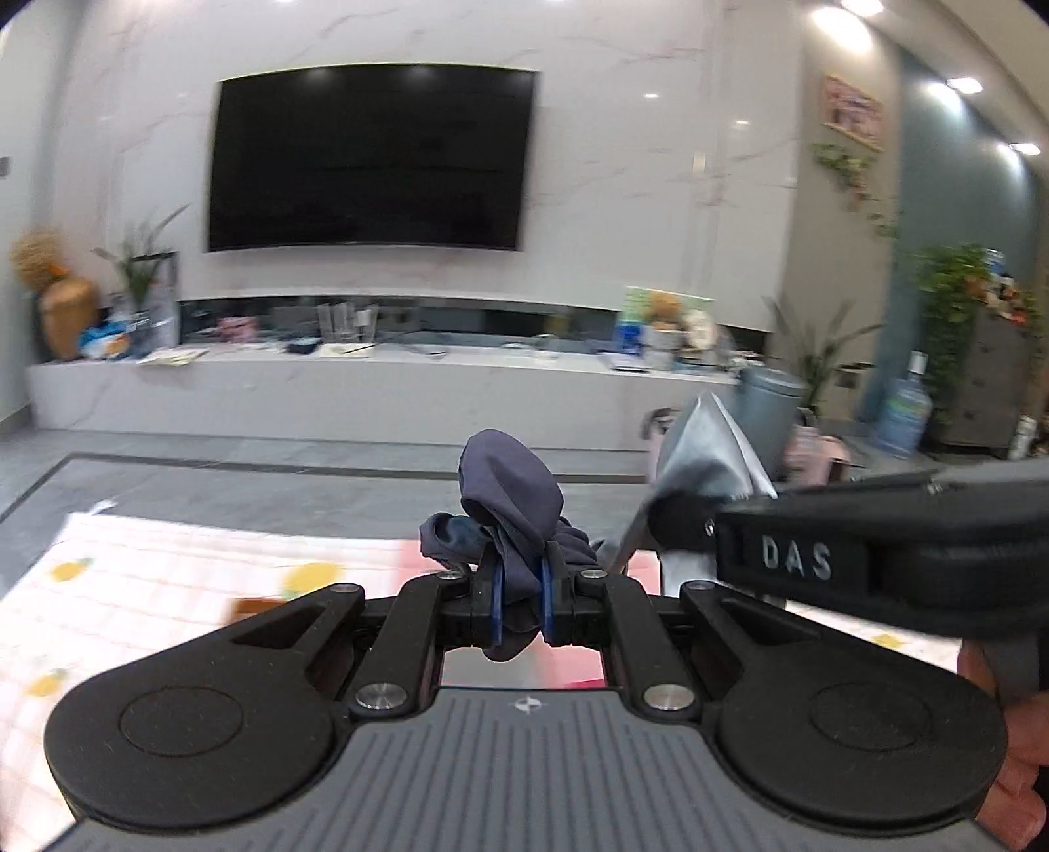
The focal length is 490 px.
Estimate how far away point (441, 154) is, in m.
1.435
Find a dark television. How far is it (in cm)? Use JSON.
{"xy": [371, 158], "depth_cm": 140.6}
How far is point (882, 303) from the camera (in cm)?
196.2
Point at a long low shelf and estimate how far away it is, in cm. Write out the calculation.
Position in the image: (368, 387)
Edges: (380, 442), (385, 344)
Size in the image = √((385 - 380)² + (442 - 344)²) = 98 px
True size ≈ 34.2 cm
Depth = focal length · true size / size in the image = 490 · 34.2 / 98 = 171.0 cm
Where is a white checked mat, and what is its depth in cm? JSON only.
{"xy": [164, 577], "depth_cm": 39.2}
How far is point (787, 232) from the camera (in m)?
1.780
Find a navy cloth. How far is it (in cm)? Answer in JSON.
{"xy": [515, 499], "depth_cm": 14.2}
